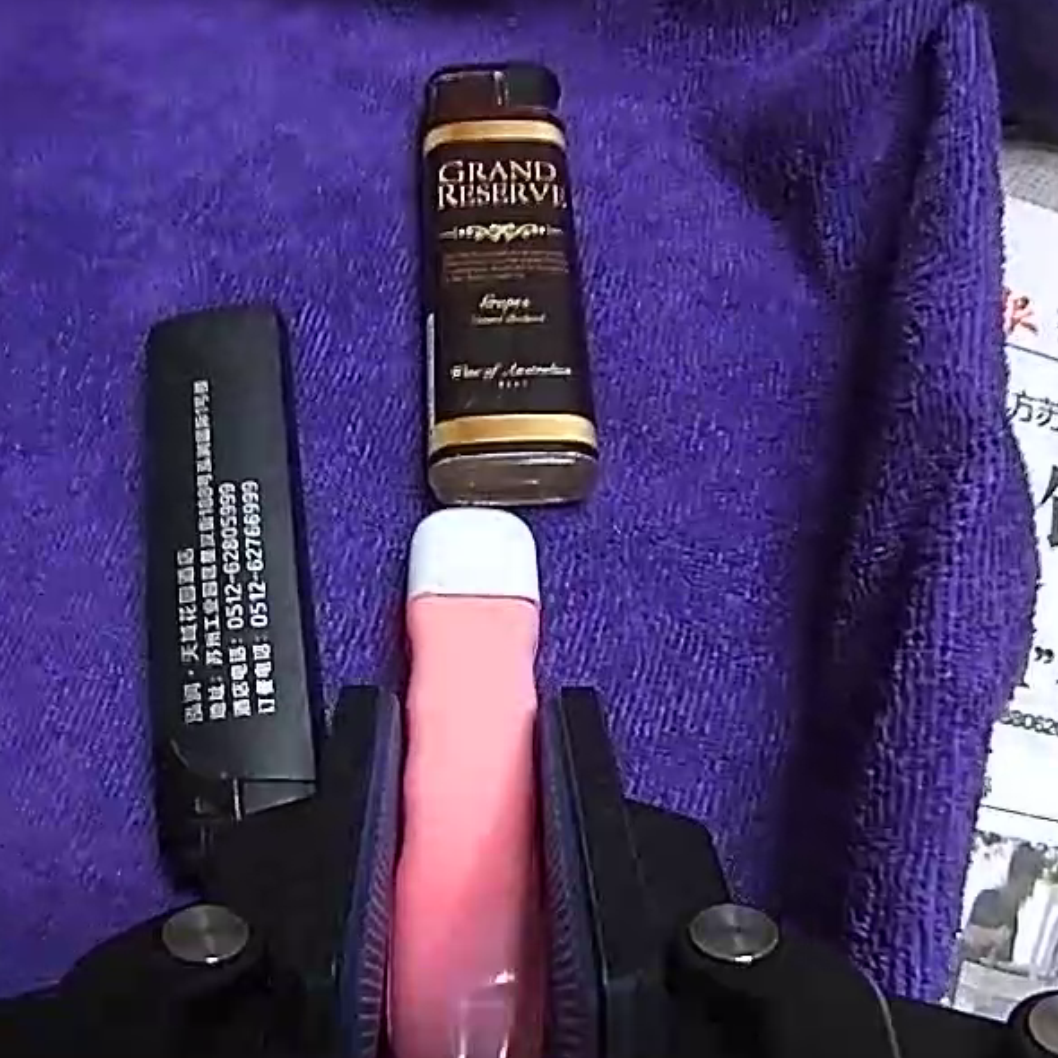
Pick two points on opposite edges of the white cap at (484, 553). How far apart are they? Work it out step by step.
True size ~ 1.5 cm
Edge pixels: (412, 551), (535, 555)
Size in the image = sqrt((535 - 412)**2 + (555 - 551)**2) = 123 px
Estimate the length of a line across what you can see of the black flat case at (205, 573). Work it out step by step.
True size ~ 2.0 cm
Edge pixels: (147, 579), (301, 565)
Size in the image = sqrt((301 - 147)**2 + (579 - 565)**2) = 155 px
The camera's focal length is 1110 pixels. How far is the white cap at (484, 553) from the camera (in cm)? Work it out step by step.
Depth = focal length * true size / size in the image = 1110 * 1.5 / 123 = 13.5 cm
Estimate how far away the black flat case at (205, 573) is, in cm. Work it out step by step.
Depth = focal length * true size / size in the image = 1110 * 2.0 / 155 = 14.3 cm
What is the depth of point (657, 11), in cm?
18.3
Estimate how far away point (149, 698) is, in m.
0.139
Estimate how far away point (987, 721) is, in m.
0.103
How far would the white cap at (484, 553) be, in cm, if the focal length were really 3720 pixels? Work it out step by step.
Depth = focal length * true size / size in the image = 3720 * 1.5 / 123 = 45.4 cm
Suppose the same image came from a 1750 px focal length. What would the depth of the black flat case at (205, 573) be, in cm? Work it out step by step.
Depth = focal length * true size / size in the image = 1750 * 2.0 / 155 = 22.6 cm
